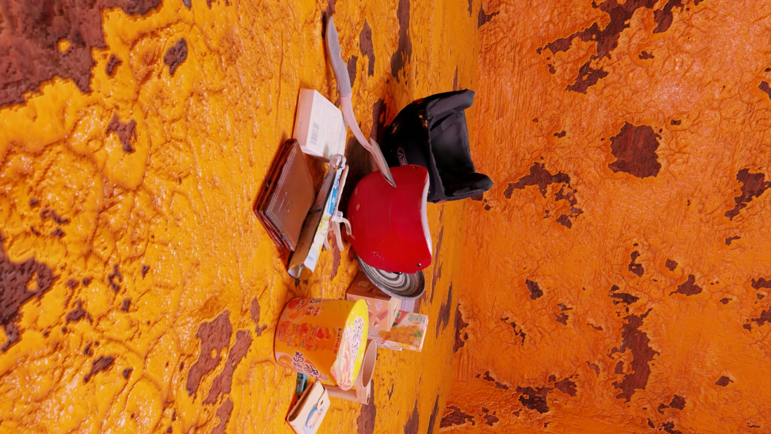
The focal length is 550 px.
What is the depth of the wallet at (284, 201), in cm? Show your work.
Edge pixels: (291, 138), (293, 250)
Real span across the line of sight ≈ 15.3 cm
Apparent span = √((293 - 291)² + (250 - 138)²) = 112 px
Depth = focal length × real span / apparent span = 550 × 15.3 / 112 = 75.1 cm
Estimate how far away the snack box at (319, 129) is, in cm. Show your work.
Edge pixels: (317, 91), (317, 158)
Real span across the line of sight ≈ 10.3 cm
Apparent span = 158 - 91 = 67 px
Depth = focal length × real span / apparent span = 550 × 10.3 / 67 = 84.6 cm
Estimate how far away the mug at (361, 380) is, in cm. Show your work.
Edge pixels: (368, 339), (354, 401)
Real span across the line of sight ≈ 11.3 cm
Apparent span = √((368 - 354)² + (401 - 339)²) = 64 px
Depth = focal length × real span / apparent span = 550 × 11.3 / 64 = 97.1 cm
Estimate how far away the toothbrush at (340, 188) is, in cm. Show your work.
Edge pixels: (347, 165), (336, 218)
Real span across the line of sight ≈ 9.2 cm
Apparent span = √((347 - 336)² + (218 - 165)²) = 54 px
Depth = focal length × real span / apparent span = 550 × 9.2 / 54 = 93.7 cm
